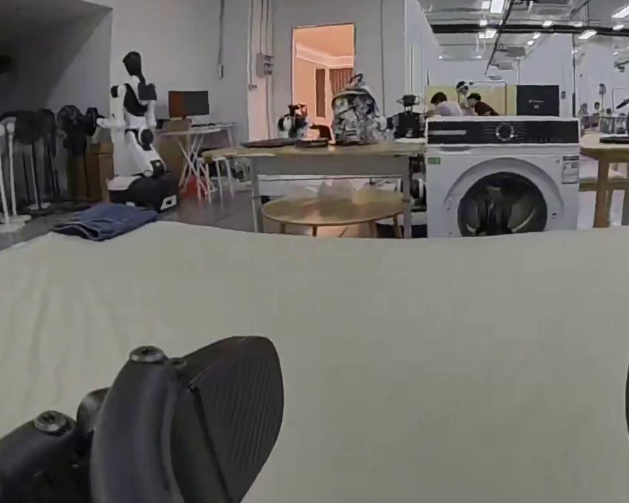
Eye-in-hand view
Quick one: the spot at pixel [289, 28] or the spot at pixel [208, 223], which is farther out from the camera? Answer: The spot at pixel [289, 28]
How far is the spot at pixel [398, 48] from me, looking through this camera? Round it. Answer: 5.8 m
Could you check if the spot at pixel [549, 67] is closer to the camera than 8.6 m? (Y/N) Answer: Y
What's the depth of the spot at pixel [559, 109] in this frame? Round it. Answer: 6.3 m
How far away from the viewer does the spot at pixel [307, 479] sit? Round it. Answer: 0.4 m
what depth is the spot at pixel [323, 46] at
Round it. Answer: 6.5 m
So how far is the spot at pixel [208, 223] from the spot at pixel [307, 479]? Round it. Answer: 3.4 m
